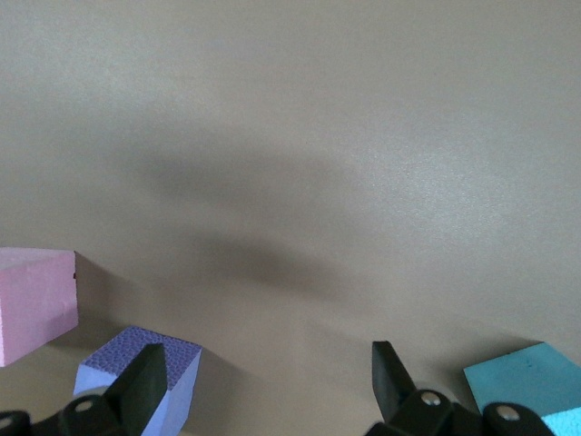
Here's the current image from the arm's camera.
**Question:** Estimate the distance from the camera to the spot at pixel x=125, y=290.
**Answer:** The spot at pixel x=125, y=290 sits about 26.5 centimeters away.

**Question:** What's the camera's distance to the spot at pixel x=301, y=409?
**Answer:** I'd estimate 26.3 centimeters.

**Question:** Not the pixel distance, the real one: how far is the spot at pixel x=85, y=141 from the spot at pixel x=476, y=34?
**Answer:** 27.6 centimeters

**Question:** What distance is the spot at pixel x=366, y=382 from the camera at?
**Answer:** About 25.6 centimeters from the camera.

**Question:** Relative to the camera, is the spot at pixel x=514, y=72 farther off than the spot at pixel x=166, y=322? (yes/no)
**Answer:** No.

**Question:** how far apart the spot at pixel x=366, y=382 and the spot at pixel x=514, y=72
**Answer:** It's about 23.4 centimeters.

